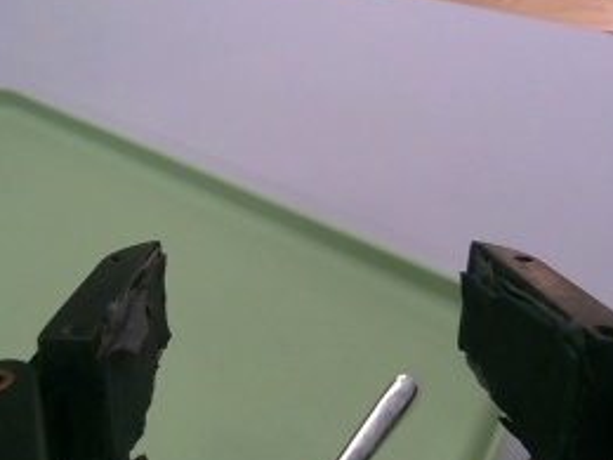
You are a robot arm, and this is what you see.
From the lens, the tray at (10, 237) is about twenty-seven centimetres away.
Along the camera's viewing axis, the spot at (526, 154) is twenty-eight centimetres out.
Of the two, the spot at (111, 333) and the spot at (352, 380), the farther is the spot at (352, 380).
